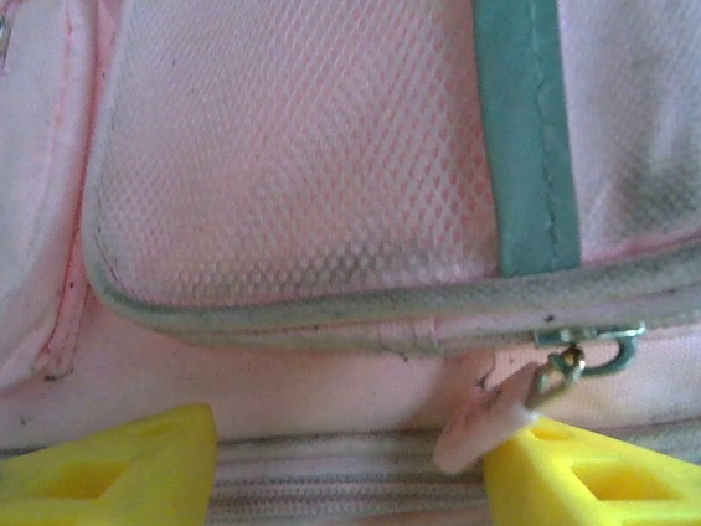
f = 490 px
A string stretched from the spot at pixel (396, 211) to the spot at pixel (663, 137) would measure 3.7 centimeters.
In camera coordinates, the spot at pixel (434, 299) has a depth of 6.5 centimeters.
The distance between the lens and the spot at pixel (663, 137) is 6.6 centimeters.
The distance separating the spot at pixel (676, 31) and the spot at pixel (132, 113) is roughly 9.9 centimeters.
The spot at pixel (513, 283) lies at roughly 6.3 centimeters from the camera.
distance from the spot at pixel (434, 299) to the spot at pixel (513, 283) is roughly 1.0 centimeters
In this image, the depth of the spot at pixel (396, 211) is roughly 7.0 centimeters.
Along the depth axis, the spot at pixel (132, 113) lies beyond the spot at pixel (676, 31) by 3.3 centimeters.
